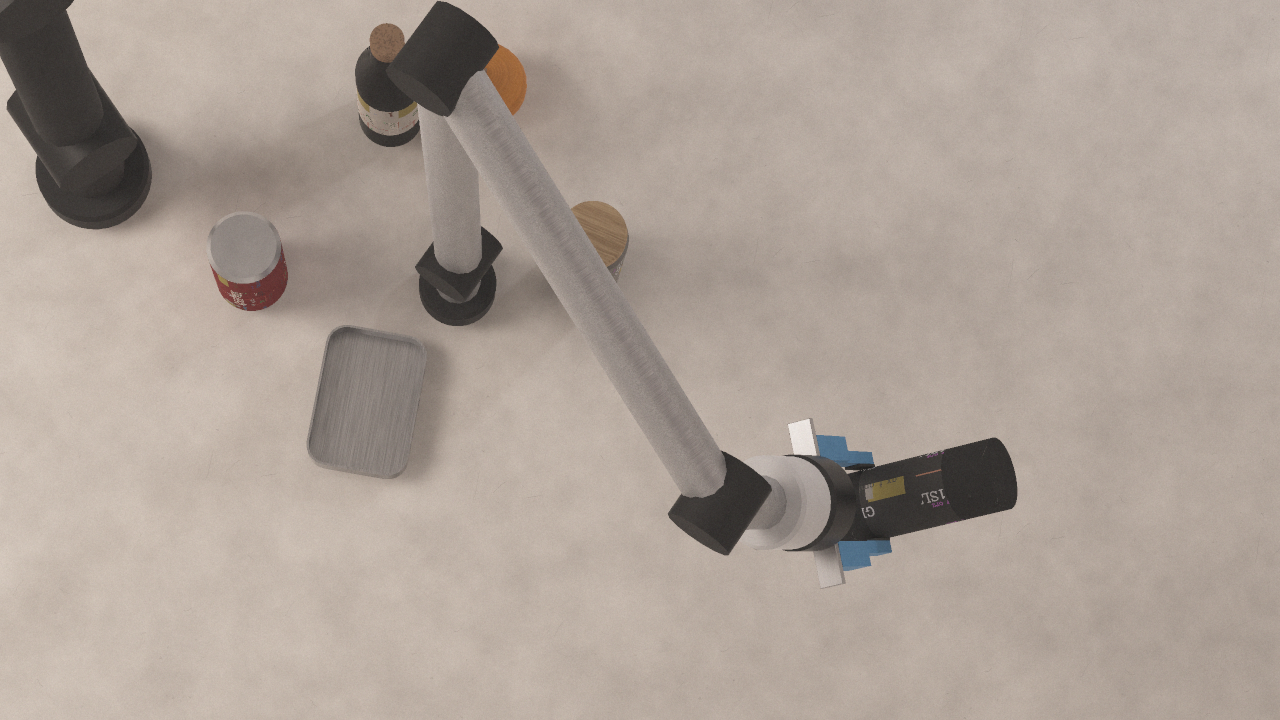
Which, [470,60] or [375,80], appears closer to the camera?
[470,60]

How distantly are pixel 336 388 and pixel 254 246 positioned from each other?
173 millimetres

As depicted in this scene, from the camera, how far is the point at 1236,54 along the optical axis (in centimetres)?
258.7

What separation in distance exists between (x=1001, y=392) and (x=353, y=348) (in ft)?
1.997

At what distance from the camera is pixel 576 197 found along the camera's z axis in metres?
2.507

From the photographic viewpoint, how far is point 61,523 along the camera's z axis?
7.906ft

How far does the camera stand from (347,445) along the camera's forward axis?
244.1 centimetres

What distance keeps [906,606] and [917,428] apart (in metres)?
0.168

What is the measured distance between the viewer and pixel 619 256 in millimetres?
2356

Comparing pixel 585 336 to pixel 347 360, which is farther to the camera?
pixel 347 360

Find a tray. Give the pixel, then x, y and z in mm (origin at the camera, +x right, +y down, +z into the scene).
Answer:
[366, 402], at (-252, 39, 2450)

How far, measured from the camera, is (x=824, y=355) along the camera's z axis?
2496 millimetres

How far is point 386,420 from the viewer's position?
2448mm

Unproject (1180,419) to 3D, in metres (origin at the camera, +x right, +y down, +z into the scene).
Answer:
(0.511, 0.056, 2.511)

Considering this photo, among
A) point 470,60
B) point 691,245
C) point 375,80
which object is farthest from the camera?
point 691,245

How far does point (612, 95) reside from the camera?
8.299 feet

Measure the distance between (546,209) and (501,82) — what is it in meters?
0.616

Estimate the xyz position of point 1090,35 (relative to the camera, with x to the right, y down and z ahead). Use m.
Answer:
(0.437, -0.315, 2.579)
